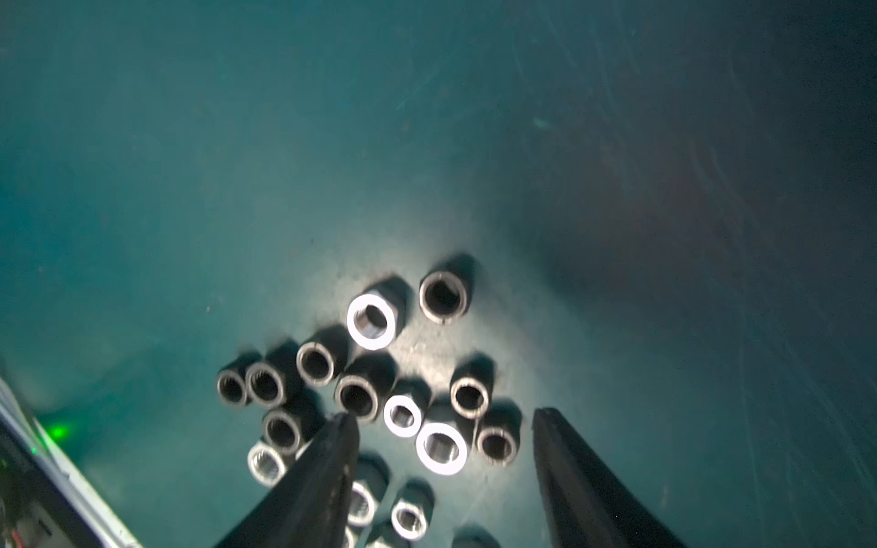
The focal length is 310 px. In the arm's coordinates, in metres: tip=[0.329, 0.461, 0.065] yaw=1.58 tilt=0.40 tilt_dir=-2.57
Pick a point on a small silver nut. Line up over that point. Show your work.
Small silver nut: at (412, 508)
Where the gripper would land: (468, 382)
Offset right in the image ≈ -0.029 m
Offset up in the image ≈ -0.069 m
Image right, in the arm's axes = (cos(yaw), sin(yaw)) = (cos(1.58), sin(1.58)) = (-0.009, 1.000)
Image up, in the arm's axes = (-sin(yaw), cos(yaw)) = (-1.000, -0.009)
Move = offset right * image right + offset up * image up = -0.029 * (-0.009, 1.000) + (-0.069) * (-1.000, -0.009) = (0.069, -0.028) m
Goal = tip + move = (0.329, 0.461) + (0.069, -0.028) = (0.398, 0.433) m
Distance to move = sqrt(0.069^2 + (-0.028)^2) = 0.074 m
Lined up already (within 0.02 m)? 0.074 >= 0.02, so no
